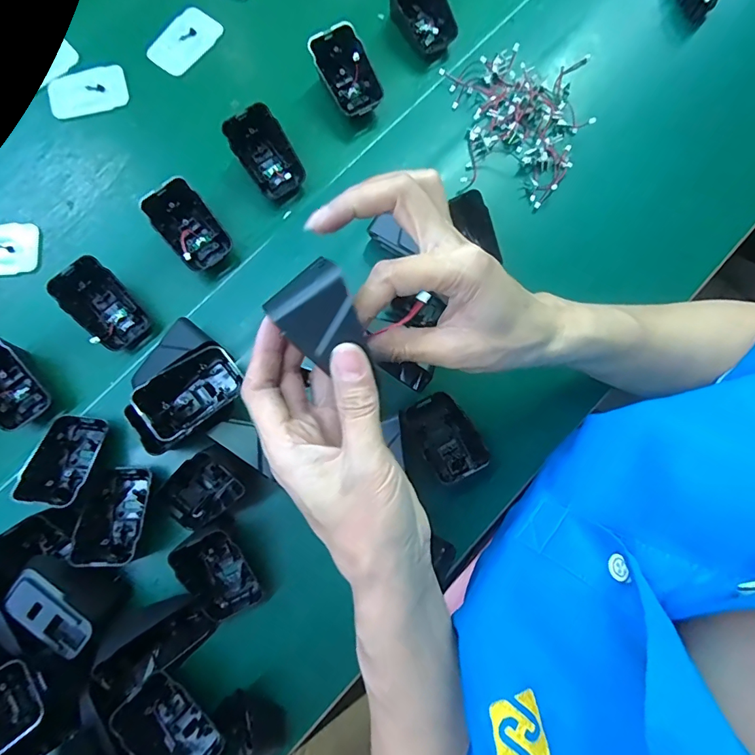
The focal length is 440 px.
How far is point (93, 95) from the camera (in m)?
0.414
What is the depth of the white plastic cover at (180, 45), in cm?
42.4
